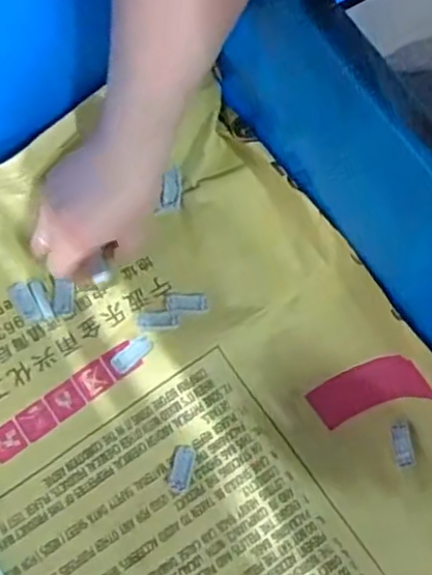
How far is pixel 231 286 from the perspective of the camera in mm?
549

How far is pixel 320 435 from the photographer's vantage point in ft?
1.66

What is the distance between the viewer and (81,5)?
459 millimetres

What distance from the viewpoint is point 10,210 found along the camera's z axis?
546mm

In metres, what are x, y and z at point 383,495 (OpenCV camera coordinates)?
(0.132, 0.164, 0.483)

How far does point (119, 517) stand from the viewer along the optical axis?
1.615 feet

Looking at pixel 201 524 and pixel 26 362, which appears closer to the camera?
pixel 201 524

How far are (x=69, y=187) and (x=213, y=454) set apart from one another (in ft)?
0.73

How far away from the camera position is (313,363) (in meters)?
0.52

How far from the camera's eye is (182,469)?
1.640 ft

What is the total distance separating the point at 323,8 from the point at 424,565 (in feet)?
1.26

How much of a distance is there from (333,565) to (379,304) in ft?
0.66

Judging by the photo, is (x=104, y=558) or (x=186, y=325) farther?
(x=186, y=325)

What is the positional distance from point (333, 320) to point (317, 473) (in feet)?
0.41

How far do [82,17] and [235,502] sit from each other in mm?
359

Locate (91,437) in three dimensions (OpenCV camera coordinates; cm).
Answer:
(-9.8, 12.1, 51.3)

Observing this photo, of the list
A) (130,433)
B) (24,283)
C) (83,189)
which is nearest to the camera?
(83,189)

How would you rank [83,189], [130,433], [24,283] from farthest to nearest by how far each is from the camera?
1. [24,283]
2. [130,433]
3. [83,189]

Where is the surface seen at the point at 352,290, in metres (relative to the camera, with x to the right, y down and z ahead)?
(0.106, 0.004, 0.496)

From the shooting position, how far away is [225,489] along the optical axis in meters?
0.49

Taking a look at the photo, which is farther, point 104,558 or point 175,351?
point 175,351

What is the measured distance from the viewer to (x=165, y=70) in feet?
1.37

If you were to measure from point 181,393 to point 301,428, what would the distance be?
0.331 feet
